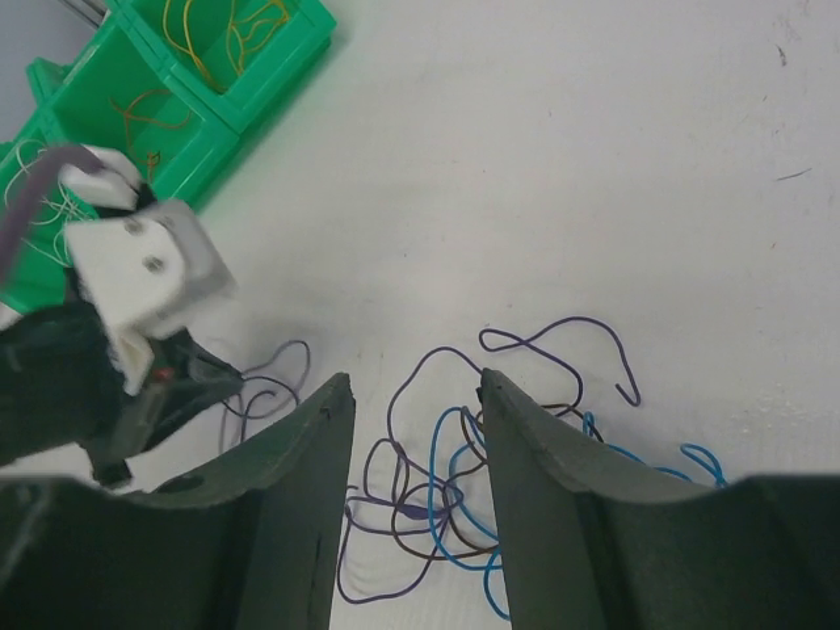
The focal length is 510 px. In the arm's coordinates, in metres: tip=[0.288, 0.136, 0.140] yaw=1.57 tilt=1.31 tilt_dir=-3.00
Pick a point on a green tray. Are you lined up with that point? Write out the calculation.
Green tray: at (295, 45)
Spot straight below the gripper: (541, 442)
Error right in the picture ≈ -0.152 m
Error up in the picture ≈ 0.315 m
Picture right, in the arm's axes = (cos(yaw), sin(yaw)) = (cos(1.57), sin(1.57)) = (0.001, 1.000)
Picture up, in the arm's axes = (-sin(yaw), cos(yaw)) = (-1.000, 0.001)
Move = error right × picture right + error up × picture up = -0.152 × (0.001, 1.000) + 0.315 × (-1.000, 0.001) = (-0.315, -0.152) m
New position = tip + move = (0.288, 0.136) + (-0.315, -0.152) = (-0.027, -0.016) m
Distance to move = √((-0.315)² + (-0.152)²) = 0.350 m
Lined up (within 0.02 m)? 0.350 ≥ 0.02, so no
